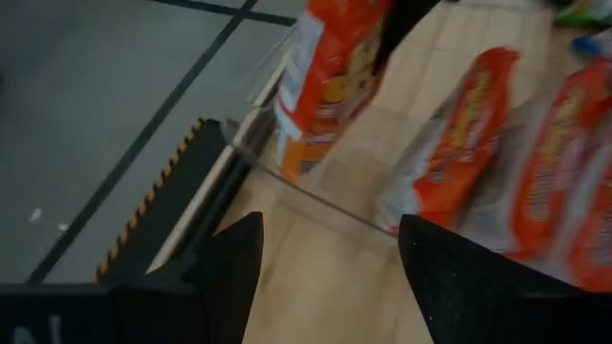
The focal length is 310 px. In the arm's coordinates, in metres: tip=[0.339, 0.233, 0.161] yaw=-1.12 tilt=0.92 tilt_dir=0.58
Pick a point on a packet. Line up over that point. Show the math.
Packet: pixel (517, 208)
Spot straight below the gripper: (356, 307)
Offset right in the picture: about 0.090 m
Offset up in the picture: about 0.028 m
Picture right, in the arm's axes = (cos(yaw), sin(yaw)) = (cos(-1.12), sin(-1.12)) = (0.436, -0.900)
Picture up, in the arm's axes = (-sin(yaw), cos(yaw)) = (0.900, 0.436)
Move = offset right * picture right + offset up * picture up = 0.090 * (0.436, -0.900) + 0.028 * (0.900, 0.436) = (0.064, -0.069) m
Target = tip + move = (0.339, 0.233) + (0.064, -0.069) = (0.403, 0.164) m
Distance to move = sqrt(0.064^2 + (-0.069)^2) = 0.094 m
Lined up to begin with (within 0.02 m)? 0.094 >= 0.02, so no
